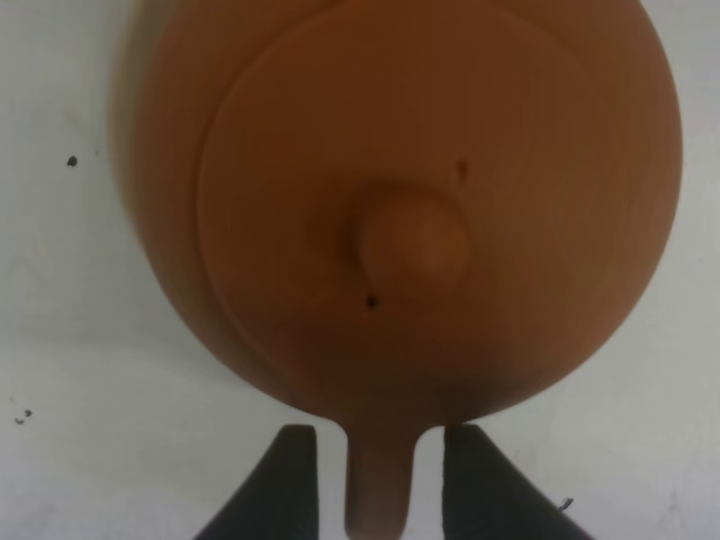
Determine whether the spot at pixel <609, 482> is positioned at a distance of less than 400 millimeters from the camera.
yes
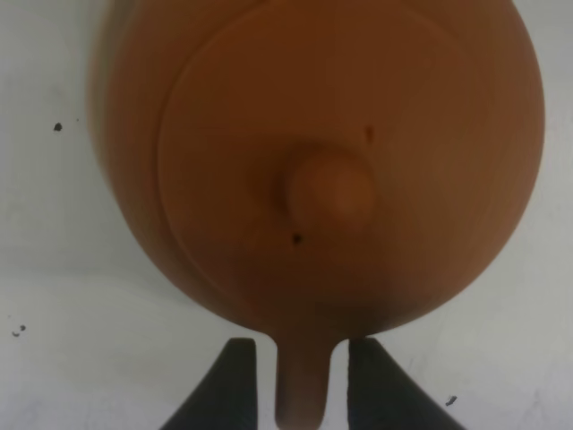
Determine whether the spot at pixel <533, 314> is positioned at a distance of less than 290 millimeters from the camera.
yes
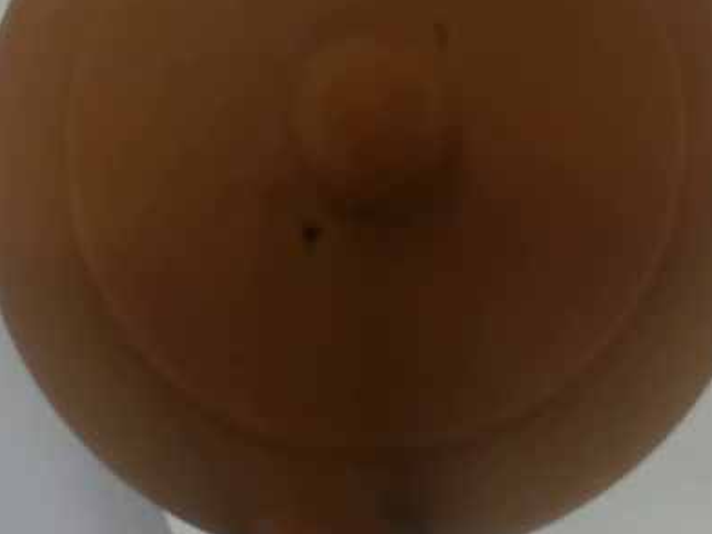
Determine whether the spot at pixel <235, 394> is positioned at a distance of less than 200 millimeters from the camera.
yes
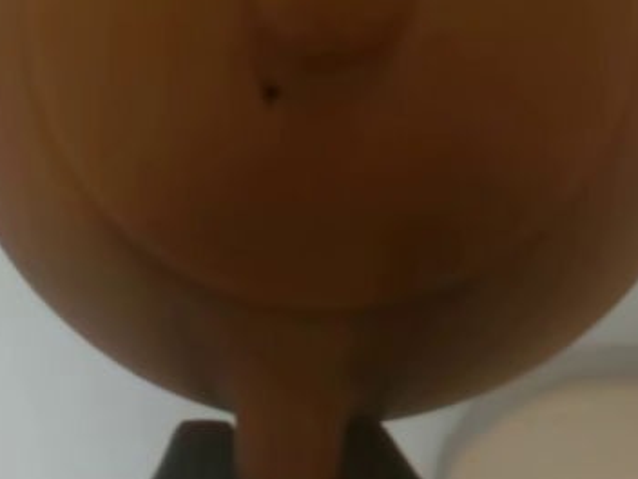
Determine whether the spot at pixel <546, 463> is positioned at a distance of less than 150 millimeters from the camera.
no
